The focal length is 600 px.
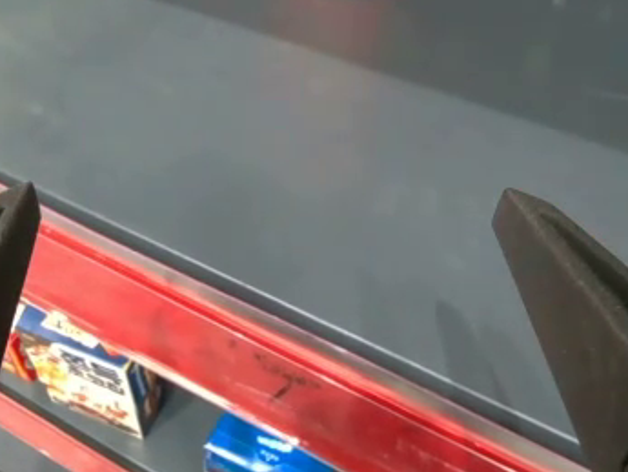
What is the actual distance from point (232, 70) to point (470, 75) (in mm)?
116

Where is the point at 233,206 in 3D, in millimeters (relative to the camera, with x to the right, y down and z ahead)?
(-32, -11, 235)

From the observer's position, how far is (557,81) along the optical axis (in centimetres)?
30.7

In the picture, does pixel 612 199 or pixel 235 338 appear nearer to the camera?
pixel 235 338

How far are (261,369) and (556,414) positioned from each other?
9.6 cm

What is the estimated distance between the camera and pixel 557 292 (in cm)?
11.1

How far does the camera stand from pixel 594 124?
29.2cm

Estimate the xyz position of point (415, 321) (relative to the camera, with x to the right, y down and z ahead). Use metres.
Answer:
(0.035, 0.030, 0.219)

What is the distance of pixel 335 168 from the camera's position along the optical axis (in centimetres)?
25.6

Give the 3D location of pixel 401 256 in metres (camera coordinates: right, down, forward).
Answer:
(0.032, 0.008, 0.235)

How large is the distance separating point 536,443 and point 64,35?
0.263 metres

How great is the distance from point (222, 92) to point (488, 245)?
5.21 inches

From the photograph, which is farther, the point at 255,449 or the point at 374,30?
the point at 255,449

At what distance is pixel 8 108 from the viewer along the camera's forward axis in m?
0.244

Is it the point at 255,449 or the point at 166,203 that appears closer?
the point at 166,203

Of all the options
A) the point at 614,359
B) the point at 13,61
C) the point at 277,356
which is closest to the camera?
the point at 614,359

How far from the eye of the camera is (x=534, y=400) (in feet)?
0.682

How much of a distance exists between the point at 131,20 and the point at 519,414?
0.245 metres

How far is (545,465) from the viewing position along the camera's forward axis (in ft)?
0.636

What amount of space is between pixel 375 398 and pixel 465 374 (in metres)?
0.032

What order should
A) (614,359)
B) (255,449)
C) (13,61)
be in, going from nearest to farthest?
(614,359) < (13,61) < (255,449)

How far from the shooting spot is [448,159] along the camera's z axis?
26.8 cm

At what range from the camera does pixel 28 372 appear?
53.1cm
